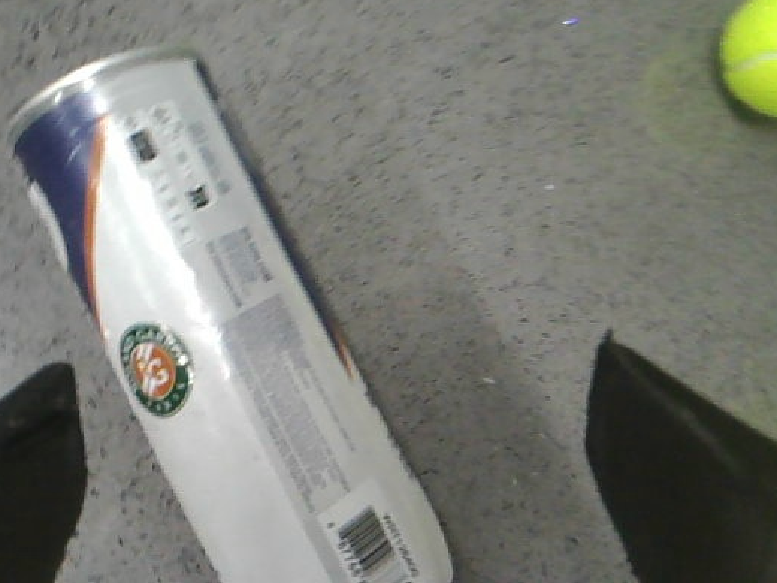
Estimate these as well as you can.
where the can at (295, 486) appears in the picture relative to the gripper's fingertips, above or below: below
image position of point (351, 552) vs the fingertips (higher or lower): lower
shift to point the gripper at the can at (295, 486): 1.2 centimetres left, then 8.7 centimetres down
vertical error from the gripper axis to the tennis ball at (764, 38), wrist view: 2.3 centimetres up
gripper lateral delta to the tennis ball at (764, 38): 20.3 centimetres right
